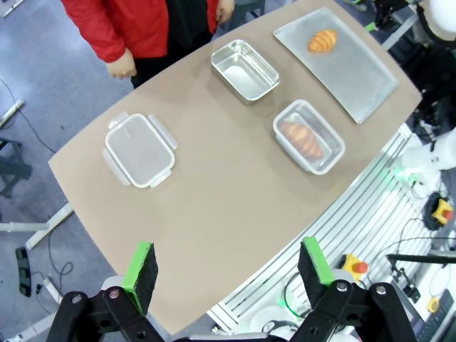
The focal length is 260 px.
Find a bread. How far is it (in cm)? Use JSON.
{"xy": [323, 40], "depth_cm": 73.2}
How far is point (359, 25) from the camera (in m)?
0.822
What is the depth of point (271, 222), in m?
0.649
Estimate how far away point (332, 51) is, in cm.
77.1
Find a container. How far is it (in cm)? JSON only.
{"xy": [251, 78], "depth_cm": 71.8}
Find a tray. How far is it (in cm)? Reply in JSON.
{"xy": [350, 70], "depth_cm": 76.4}
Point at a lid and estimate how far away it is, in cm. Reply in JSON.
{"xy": [141, 153], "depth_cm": 64.6}
